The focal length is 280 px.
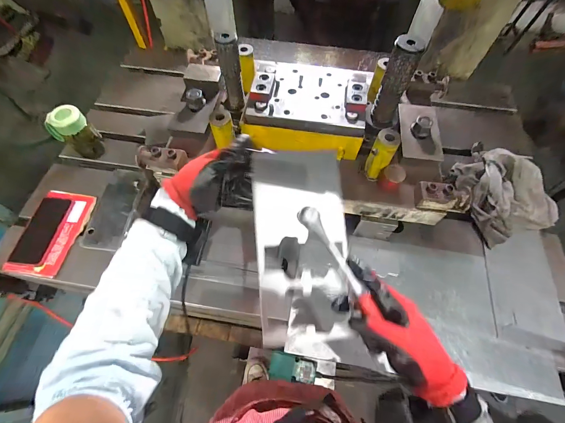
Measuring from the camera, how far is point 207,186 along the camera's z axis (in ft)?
1.227

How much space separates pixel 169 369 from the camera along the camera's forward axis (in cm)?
132.8

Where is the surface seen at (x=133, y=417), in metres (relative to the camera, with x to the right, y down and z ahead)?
(-0.143, 0.198, 0.265)

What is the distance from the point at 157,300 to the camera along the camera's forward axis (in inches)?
12.82

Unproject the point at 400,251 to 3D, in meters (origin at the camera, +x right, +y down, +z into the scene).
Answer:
(0.264, 0.091, 0.618)

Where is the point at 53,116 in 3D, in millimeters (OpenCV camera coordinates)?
(-526, -218, 635)

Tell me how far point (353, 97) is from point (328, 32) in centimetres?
185.9

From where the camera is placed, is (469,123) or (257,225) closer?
(257,225)

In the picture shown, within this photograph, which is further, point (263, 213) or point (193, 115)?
point (193, 115)

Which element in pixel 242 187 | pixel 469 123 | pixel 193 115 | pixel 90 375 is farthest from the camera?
pixel 469 123

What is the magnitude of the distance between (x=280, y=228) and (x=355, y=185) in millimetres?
249

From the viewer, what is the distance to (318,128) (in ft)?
1.719

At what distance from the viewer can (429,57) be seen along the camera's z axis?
0.864 meters

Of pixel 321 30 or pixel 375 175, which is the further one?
pixel 321 30

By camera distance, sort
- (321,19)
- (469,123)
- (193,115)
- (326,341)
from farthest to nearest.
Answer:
(321,19)
(469,123)
(193,115)
(326,341)

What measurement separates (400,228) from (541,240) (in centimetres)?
31.6

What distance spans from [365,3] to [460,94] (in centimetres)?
102.3

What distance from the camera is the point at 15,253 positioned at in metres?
0.607

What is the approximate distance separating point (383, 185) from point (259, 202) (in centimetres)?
28.2

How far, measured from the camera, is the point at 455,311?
56.2cm

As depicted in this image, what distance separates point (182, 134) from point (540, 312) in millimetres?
825

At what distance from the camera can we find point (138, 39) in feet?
3.581

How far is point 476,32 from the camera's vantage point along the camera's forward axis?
77.7 cm
